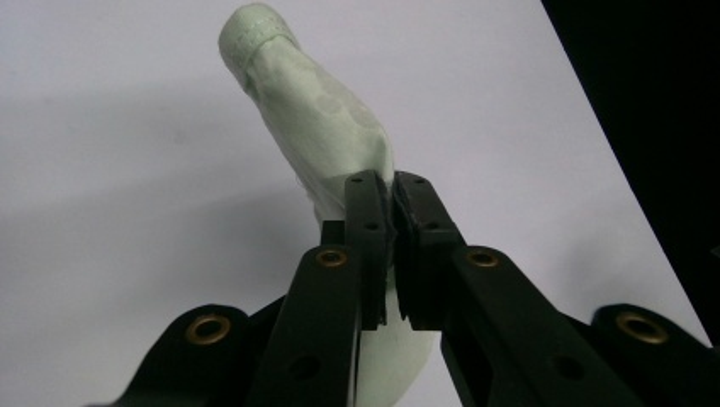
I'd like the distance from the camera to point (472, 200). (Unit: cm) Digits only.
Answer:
29.9
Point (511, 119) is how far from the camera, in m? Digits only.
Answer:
0.348
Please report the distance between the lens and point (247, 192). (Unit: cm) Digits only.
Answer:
22.0
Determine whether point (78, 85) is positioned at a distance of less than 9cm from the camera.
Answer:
No.
